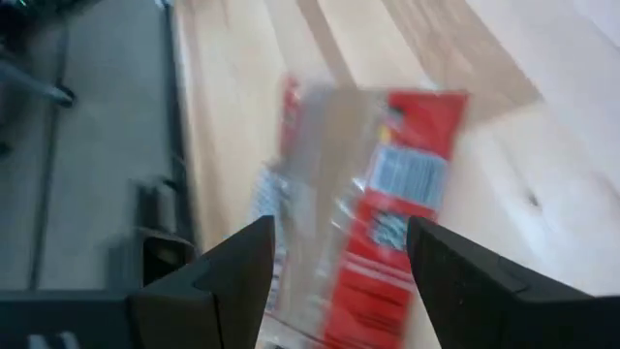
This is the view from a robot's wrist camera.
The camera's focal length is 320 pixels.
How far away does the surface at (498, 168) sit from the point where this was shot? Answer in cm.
~15.9 cm
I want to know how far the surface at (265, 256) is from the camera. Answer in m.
~0.090 m
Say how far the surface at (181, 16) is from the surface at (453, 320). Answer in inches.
~15.3 in
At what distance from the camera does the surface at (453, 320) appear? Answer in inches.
~3.0 in
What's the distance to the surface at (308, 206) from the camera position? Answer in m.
~0.189 m
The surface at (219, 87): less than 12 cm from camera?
no
